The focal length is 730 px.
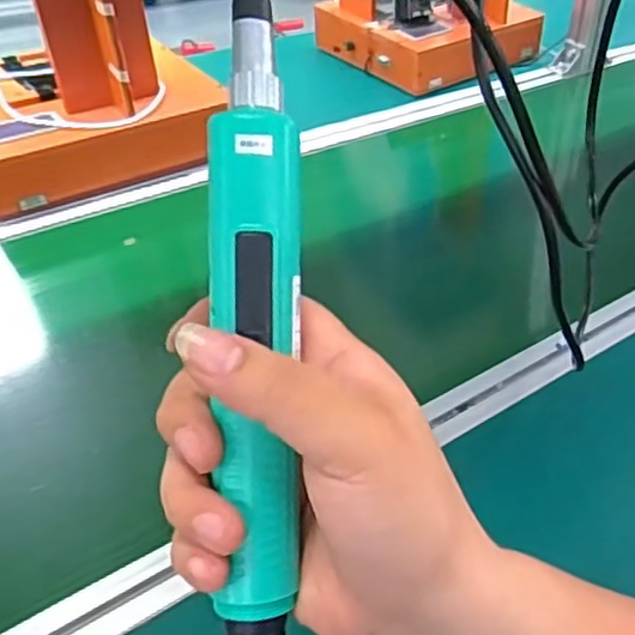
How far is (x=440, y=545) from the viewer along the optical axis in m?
0.22

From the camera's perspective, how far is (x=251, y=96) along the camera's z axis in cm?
24.5

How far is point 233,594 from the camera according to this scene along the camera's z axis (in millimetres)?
246

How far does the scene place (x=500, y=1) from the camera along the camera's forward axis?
3.363 feet

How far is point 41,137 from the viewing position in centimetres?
79.2

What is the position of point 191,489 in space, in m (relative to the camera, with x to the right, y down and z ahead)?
(-0.037, 0.055, 0.242)

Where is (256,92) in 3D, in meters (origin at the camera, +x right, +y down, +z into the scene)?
(-0.017, -0.072, 0.245)

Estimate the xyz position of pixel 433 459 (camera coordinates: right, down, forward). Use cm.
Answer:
(3.9, 4.6, 23.1)

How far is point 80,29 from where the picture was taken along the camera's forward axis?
2.569ft

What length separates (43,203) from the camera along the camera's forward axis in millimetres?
797

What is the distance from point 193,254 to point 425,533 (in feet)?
2.81

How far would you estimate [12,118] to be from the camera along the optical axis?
0.81m

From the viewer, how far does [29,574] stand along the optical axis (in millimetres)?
532
